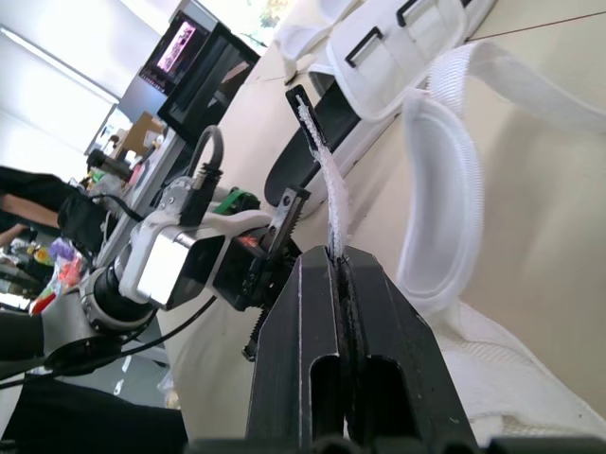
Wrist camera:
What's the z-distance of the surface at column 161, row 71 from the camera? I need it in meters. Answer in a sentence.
The distance between the lens and the surface at column 161, row 71 is 1.522 meters.
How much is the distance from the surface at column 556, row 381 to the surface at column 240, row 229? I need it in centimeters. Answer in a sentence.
The surface at column 240, row 229 lies at a distance from the surface at column 556, row 381 of about 17.7 centimeters.
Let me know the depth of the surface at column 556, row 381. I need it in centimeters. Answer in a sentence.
The surface at column 556, row 381 is at a depth of 14.1 centimeters.
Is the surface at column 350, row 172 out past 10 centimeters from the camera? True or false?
true
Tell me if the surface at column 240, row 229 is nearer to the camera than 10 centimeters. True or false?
false
